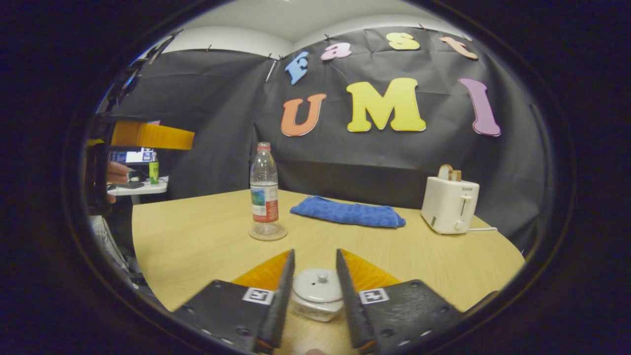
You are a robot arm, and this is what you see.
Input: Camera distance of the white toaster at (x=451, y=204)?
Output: Around 31.6 centimetres.
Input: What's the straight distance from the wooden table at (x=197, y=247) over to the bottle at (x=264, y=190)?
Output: Around 20.5 centimetres, point to point.
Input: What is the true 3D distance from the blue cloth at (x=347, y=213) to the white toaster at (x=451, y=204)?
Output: Straight line: 31.3 centimetres.
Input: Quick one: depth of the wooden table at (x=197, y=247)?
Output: I'd estimate 24.7 centimetres.
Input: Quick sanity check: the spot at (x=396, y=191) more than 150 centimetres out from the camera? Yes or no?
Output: No.
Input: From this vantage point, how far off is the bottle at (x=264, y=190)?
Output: 33.8 centimetres from the camera.
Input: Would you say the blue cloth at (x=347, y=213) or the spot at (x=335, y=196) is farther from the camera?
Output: The spot at (x=335, y=196), it's more distant.
